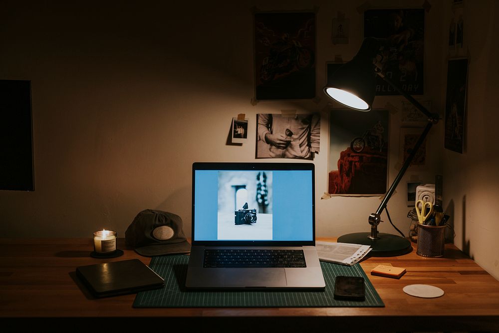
Q: From this photo, how wide is the desk lamp at (x=361, y=99)?
(A) 0.15 m
(B) 0.07 m
(C) 0.32 m
A: (C) 0.32 m
Q: Actual length of the dark notebook cover at (x=119, y=278), please.
(A) 0.11 m
(B) 0.22 m
A: (B) 0.22 m
Q: How long is the green cutting mat at (x=243, y=298) from one end to the other?
(A) 0.27 m
(B) 0.40 m
(C) 0.59 m
A: (C) 0.59 m
Q: how wide is the laptop at (x=253, y=227), more than 0.74 m?
(A) No
(B) Yes
A: (A) No
